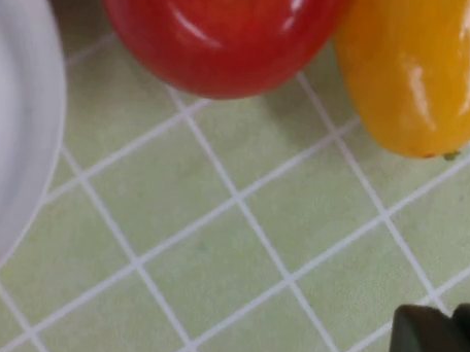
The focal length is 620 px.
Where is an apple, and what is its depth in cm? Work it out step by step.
Pixel: (221, 24)
Edges: (116, 32), (331, 32)
Size in pixels = 331 - 116 = 215 px
Real size ≈ 6.9 cm
Distance from the camera = focal length × real size / size in pixels = 620 × 6.9 / 215 = 19.9 cm
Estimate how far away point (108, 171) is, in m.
0.24
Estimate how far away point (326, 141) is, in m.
0.25
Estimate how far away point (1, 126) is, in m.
0.23
